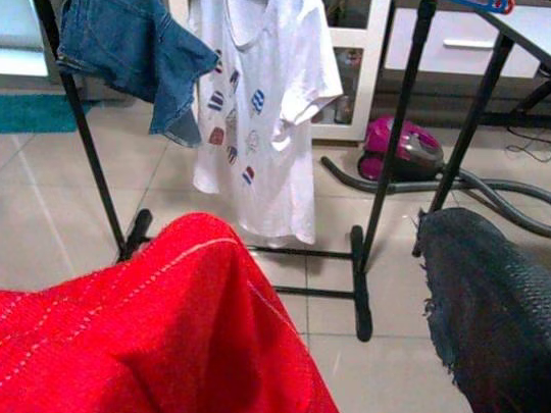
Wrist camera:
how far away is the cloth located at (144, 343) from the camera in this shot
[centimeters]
6.9 cm.
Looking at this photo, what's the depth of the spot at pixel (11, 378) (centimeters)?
6.4 cm.
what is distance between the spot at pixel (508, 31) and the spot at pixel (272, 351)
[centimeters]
76.1 cm.
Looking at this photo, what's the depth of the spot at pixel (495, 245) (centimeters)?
7.6 cm.
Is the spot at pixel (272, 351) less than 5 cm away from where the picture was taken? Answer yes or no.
No.
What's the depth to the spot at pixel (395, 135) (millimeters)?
815 mm.
